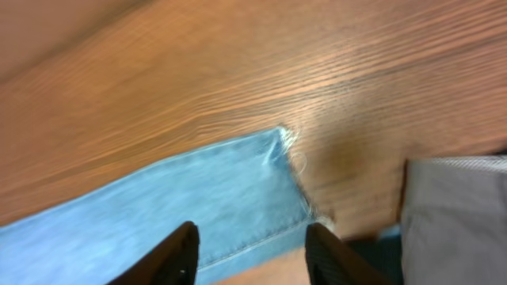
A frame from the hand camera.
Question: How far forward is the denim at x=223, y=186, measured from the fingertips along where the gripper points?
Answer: Roughly 17.0 centimetres

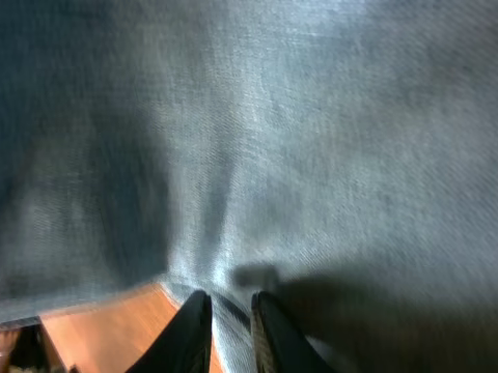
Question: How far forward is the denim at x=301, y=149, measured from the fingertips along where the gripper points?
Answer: Roughly 1.0 centimetres

